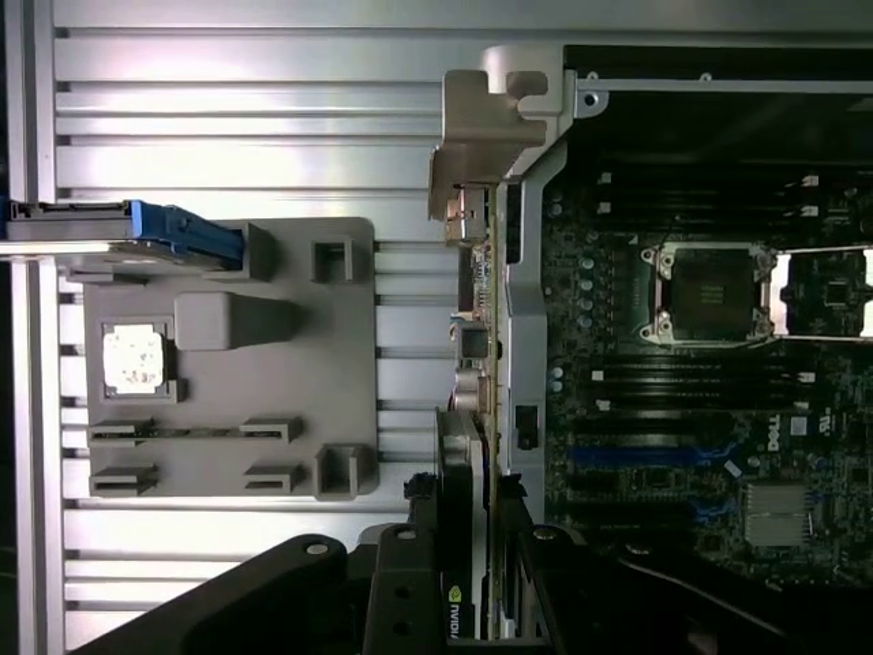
How wide must the gripper open to fit around the CPU socket at (711, 289)? I need it in cm.
8.4

Estimate depth: the CPU socket at (711, 289). I need it in cm.
38.5

